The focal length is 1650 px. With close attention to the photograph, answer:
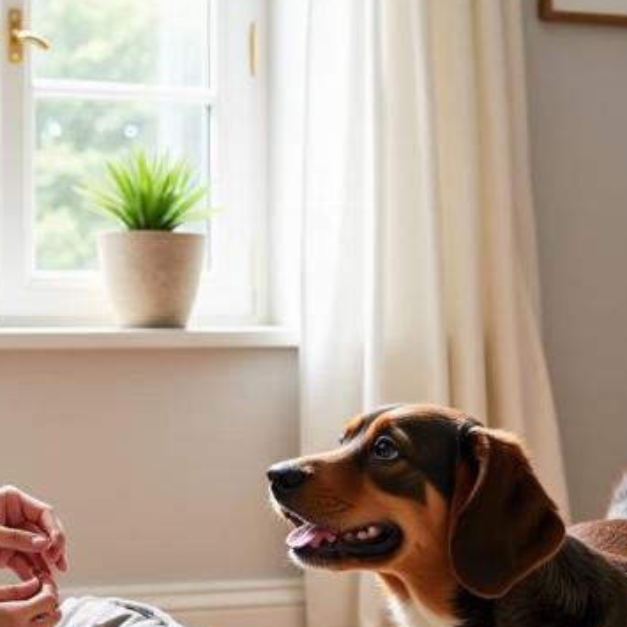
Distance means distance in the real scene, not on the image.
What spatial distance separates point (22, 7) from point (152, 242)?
607 mm

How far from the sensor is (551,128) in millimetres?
3959

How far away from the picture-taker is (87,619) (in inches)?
90.9

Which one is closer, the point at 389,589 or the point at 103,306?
the point at 389,589

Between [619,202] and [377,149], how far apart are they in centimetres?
78

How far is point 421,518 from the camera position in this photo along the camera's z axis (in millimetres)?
1835

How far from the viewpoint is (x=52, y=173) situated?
12.0 ft

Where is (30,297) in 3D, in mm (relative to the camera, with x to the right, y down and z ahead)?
(-614, -36, 3581)

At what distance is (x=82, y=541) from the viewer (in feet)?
11.3

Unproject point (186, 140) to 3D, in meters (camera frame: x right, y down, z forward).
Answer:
(-0.29, -0.39, 3.80)

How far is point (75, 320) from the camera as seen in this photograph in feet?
11.8

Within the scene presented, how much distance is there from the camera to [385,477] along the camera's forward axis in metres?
1.85

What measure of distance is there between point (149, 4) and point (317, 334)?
2.80 ft

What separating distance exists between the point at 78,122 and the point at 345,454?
196 cm

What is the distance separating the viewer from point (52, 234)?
3.64 metres

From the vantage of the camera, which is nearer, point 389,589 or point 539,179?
point 389,589

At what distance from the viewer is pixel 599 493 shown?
3959 millimetres

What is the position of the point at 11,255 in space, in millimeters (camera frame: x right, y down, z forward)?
(-654, -128, 3571)

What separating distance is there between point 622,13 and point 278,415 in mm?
1268

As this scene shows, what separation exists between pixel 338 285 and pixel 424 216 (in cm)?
23

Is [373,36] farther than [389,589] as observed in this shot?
Yes
